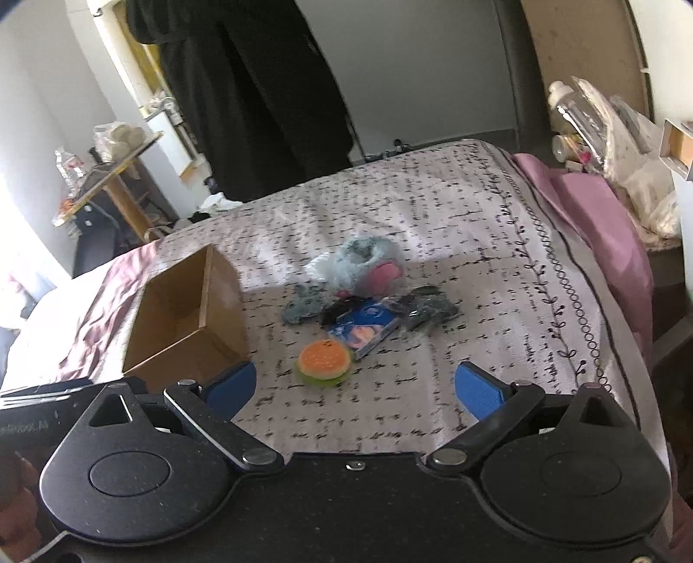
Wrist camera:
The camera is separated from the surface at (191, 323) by 0.48 m.
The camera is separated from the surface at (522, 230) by 0.39 m.
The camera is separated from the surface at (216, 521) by 0.04 m.
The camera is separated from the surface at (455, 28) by 1.06 m.
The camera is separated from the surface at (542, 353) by 0.27 m.
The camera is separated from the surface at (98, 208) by 1.14 m.
